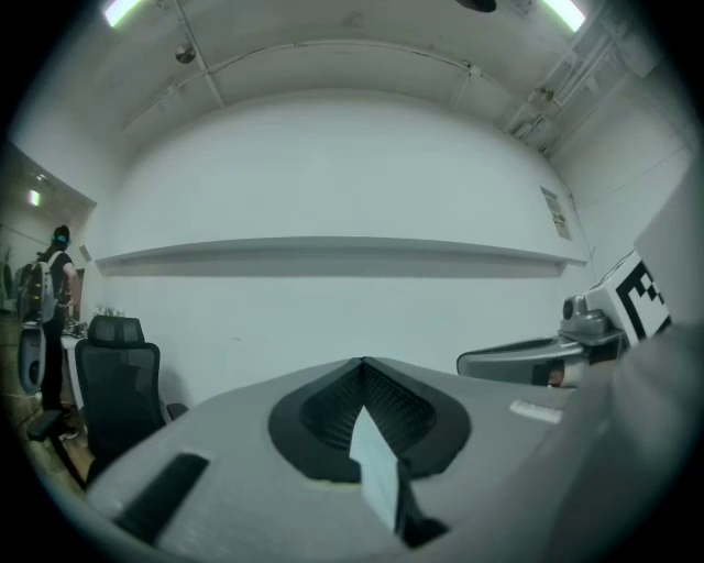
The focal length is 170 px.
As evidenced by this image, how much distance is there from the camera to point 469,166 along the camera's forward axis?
0.881m

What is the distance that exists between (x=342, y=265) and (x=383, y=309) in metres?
0.315

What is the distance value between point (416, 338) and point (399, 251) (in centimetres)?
48.5

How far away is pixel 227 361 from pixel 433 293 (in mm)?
1232

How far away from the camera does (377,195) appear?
2.581ft

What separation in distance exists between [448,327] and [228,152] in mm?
1801

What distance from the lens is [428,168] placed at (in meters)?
0.844

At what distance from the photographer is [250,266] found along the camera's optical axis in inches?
33.33

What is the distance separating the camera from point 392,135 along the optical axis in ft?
2.882

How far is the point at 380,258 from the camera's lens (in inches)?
35.19

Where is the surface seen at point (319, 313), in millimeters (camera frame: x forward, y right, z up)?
(825, -175, -172)

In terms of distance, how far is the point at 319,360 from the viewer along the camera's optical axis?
0.783 meters

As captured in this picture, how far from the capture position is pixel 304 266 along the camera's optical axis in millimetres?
863

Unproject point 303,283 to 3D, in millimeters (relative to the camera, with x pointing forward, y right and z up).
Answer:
(848, -267, -16)

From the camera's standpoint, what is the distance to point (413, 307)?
856mm

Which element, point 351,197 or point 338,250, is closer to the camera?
point 351,197

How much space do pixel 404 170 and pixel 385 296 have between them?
0.721 metres

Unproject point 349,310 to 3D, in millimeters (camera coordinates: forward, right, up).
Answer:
(837, -24, -156)

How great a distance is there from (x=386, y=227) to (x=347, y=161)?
46.5 centimetres
